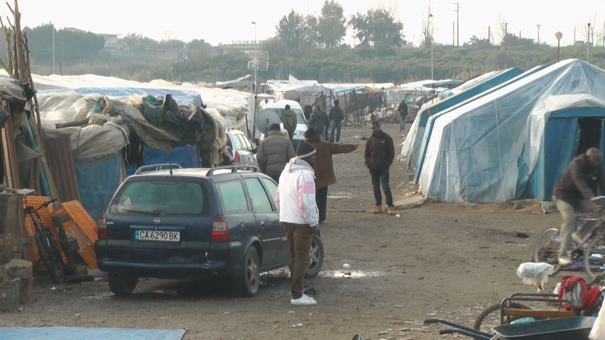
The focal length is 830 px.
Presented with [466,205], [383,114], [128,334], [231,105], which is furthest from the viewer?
[383,114]

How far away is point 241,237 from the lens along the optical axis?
9195 mm

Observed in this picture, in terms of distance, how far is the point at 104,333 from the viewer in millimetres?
7301

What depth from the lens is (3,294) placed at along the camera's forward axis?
331 inches

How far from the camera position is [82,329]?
746cm

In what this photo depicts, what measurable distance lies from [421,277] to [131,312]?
4.20m

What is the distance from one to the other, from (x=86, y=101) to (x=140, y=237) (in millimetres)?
7073

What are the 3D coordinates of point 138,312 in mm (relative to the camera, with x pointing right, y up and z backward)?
(-1663, -1449, -8414)

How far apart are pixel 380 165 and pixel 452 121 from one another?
129 inches

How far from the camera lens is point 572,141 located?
18.2 meters

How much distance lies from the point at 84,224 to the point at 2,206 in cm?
184

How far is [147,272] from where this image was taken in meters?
9.02

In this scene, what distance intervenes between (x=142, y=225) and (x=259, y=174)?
2064 mm

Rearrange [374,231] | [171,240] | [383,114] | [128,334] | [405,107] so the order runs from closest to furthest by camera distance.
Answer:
[128,334], [171,240], [374,231], [405,107], [383,114]

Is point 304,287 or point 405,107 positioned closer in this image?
point 304,287

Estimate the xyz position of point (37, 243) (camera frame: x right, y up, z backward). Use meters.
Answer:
(-3.23, -0.90, -10.11)

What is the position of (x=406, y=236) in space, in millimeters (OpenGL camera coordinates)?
(1855, -1189, -14859)

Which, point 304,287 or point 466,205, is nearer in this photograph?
point 304,287

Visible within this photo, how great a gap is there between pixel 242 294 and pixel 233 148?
1077 centimetres

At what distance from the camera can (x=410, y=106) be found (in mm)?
60156

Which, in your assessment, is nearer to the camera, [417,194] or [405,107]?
[417,194]

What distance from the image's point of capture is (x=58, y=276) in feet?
34.0

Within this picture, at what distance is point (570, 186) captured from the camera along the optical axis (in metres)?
11.2
